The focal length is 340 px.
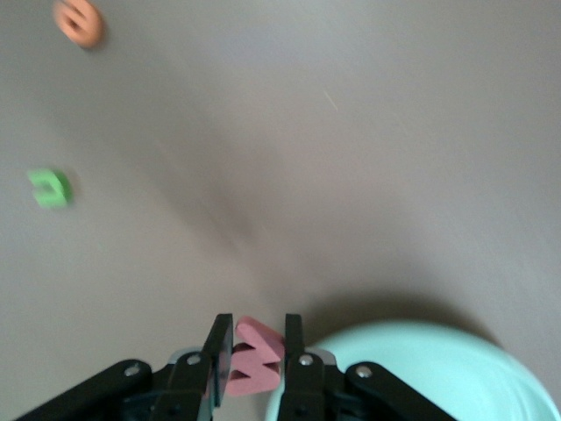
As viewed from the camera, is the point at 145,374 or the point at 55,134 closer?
the point at 145,374

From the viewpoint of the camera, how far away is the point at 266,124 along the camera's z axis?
21.5 centimetres

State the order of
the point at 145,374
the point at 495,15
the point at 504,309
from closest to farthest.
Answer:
the point at 145,374
the point at 495,15
the point at 504,309

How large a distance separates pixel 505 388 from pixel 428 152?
0.558 ft

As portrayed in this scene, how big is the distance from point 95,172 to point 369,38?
0.666 ft

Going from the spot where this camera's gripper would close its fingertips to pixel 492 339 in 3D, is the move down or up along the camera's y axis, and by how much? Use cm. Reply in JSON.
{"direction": "down", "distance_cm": 2.8}

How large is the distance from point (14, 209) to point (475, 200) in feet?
1.084

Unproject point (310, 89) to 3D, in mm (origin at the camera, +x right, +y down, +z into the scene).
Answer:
(17, -75, 206)

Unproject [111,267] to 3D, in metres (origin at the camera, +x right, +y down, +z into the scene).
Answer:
(-0.132, 0.042, 0.260)

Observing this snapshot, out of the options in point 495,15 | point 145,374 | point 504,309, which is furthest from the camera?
point 504,309

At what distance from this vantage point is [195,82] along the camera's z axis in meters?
0.214

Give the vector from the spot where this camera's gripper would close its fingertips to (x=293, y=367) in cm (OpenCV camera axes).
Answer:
(1.4, -0.8, -5.0)

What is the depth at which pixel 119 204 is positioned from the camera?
0.245m

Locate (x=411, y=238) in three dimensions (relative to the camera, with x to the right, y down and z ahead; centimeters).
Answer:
(8.4, 1.7, 22.1)

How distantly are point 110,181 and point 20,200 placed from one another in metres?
0.080

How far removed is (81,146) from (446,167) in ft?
0.801

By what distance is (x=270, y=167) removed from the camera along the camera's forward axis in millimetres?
222

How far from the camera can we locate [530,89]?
19.0cm

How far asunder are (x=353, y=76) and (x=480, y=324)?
185mm

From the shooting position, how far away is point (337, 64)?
0.657 feet

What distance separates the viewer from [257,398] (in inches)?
10.71

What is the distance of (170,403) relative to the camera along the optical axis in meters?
0.089

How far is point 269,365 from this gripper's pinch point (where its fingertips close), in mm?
16

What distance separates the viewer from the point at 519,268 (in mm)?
217

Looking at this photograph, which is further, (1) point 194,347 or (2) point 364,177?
(2) point 364,177

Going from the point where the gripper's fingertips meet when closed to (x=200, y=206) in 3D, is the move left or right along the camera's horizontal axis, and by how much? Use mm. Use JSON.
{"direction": "left", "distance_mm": 46}

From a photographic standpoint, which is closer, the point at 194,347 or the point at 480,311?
the point at 194,347
